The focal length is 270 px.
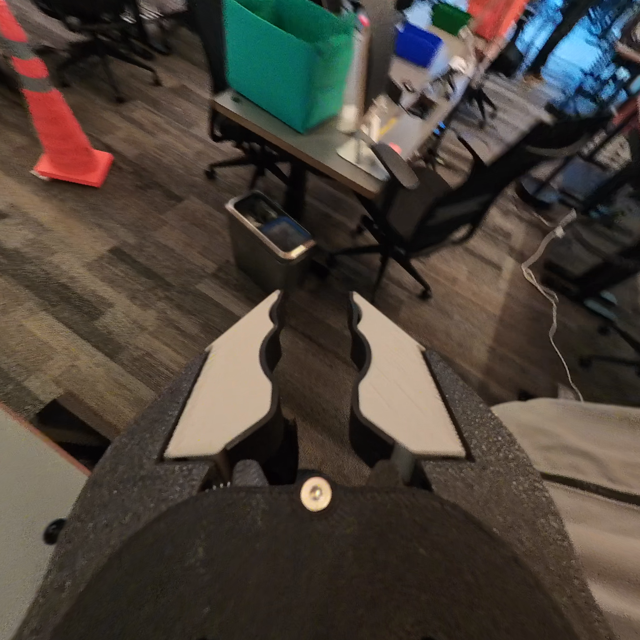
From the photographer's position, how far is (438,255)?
6.236 ft

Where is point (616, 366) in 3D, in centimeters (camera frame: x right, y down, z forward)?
(192.5, 29.9, 174.1)

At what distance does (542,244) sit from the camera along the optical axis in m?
2.182

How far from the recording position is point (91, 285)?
1.323 m

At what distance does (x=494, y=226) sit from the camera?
2184 mm

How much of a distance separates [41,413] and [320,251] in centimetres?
149.7

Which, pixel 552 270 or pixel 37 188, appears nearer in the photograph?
pixel 37 188

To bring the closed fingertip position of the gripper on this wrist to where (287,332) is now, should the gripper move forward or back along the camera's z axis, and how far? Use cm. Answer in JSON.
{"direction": "forward", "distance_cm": 125.5}

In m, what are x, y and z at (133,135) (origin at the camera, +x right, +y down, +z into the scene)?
(-1.305, -1.288, 1.875)

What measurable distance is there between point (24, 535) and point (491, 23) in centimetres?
362.8

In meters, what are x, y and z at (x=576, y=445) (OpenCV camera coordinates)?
(0.212, 0.104, 0.223)

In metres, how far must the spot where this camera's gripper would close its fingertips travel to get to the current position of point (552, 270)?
2.627

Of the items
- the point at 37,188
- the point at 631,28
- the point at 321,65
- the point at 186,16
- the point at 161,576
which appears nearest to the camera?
the point at 161,576

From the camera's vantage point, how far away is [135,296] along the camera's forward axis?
1341 millimetres

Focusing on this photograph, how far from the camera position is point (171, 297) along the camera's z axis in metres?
1.376

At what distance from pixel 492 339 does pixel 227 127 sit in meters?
1.908

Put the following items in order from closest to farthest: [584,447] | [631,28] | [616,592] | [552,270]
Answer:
1. [616,592]
2. [584,447]
3. [552,270]
4. [631,28]

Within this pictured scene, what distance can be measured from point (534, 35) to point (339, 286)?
4591mm

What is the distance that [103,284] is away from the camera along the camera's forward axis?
133.7 centimetres

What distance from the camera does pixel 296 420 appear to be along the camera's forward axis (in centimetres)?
121.4

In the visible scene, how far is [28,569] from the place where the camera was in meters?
0.417

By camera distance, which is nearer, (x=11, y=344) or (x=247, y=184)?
(x=11, y=344)

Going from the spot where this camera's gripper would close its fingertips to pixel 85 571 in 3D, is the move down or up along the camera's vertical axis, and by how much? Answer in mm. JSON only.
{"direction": "down", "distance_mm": 56}

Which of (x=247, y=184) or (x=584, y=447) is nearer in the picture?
(x=584, y=447)

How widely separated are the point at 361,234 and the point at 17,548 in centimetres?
187.7

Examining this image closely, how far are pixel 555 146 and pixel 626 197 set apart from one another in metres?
3.272

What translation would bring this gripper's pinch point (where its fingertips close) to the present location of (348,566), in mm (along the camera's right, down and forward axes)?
(5, 54, -110)
